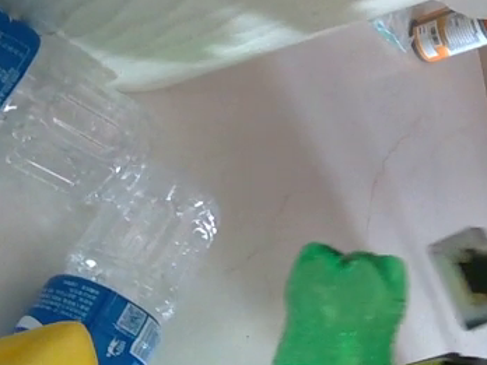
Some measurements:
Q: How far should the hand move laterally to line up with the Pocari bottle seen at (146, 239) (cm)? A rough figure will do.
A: Left 10 cm.
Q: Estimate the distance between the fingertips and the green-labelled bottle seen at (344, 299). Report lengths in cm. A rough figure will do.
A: 19 cm.
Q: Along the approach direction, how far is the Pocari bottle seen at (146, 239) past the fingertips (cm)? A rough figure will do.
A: 17 cm.
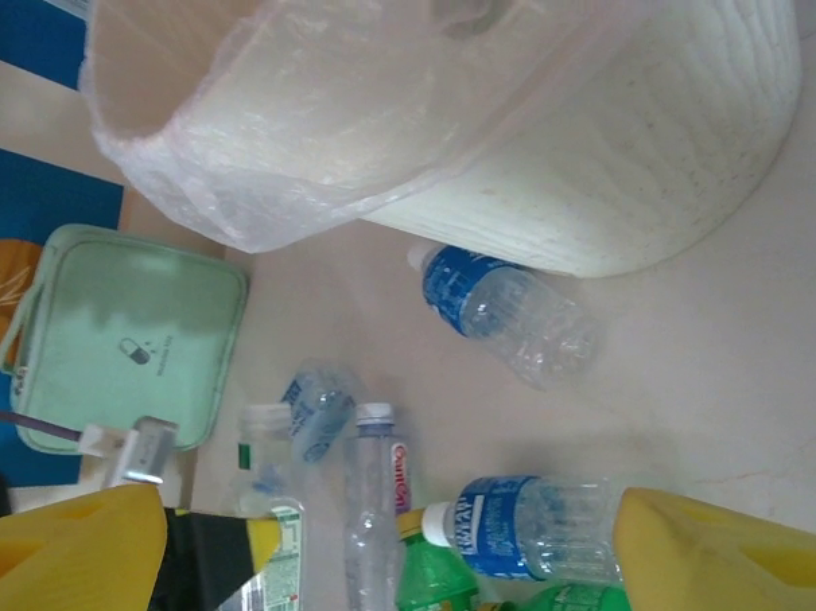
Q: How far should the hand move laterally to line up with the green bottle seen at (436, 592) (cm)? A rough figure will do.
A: Right 3 cm.
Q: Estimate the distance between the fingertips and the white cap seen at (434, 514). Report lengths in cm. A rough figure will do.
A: 30 cm.
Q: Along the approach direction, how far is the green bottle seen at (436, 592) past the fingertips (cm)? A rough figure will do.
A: 17 cm.
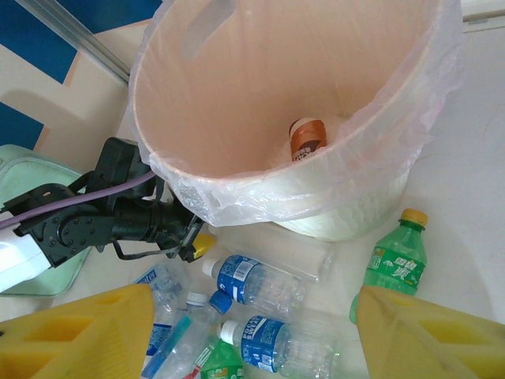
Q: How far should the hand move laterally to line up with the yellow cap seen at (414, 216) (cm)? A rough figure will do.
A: Right 20 cm.
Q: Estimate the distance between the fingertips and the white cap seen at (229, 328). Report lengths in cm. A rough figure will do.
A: 38 cm.
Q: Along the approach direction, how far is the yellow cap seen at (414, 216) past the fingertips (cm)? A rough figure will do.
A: 26 cm.
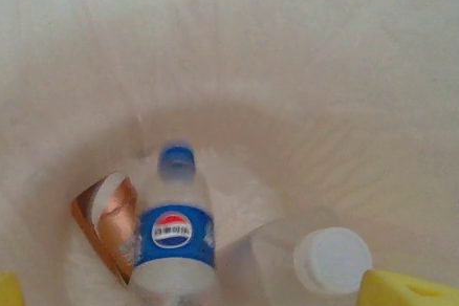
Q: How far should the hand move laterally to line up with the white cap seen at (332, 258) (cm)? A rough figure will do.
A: Right 7 cm.
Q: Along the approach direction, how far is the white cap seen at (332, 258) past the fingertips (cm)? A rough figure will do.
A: 8 cm.
